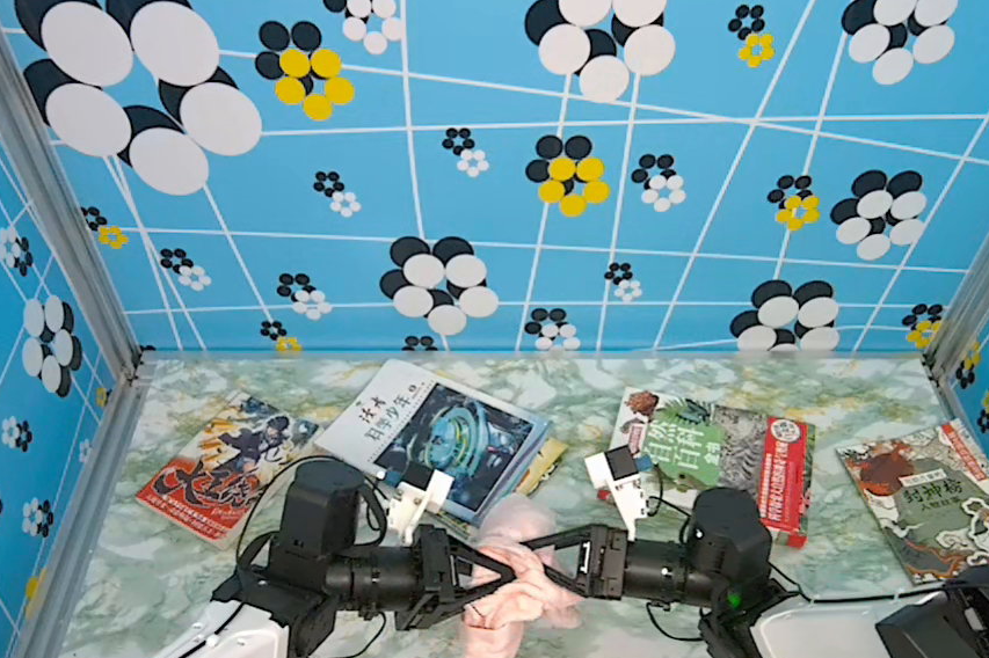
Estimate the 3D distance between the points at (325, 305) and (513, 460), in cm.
35.6
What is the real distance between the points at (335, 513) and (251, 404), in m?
0.52
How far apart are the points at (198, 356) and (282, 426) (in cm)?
23.3
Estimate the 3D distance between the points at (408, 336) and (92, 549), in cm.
50.8
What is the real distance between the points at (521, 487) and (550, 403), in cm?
15.1
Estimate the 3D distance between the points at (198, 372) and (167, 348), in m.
0.09
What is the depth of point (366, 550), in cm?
73.0
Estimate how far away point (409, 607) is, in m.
0.74
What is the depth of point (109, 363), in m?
1.23
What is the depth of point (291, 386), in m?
1.19
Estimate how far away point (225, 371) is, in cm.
120.9
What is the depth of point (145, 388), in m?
1.21
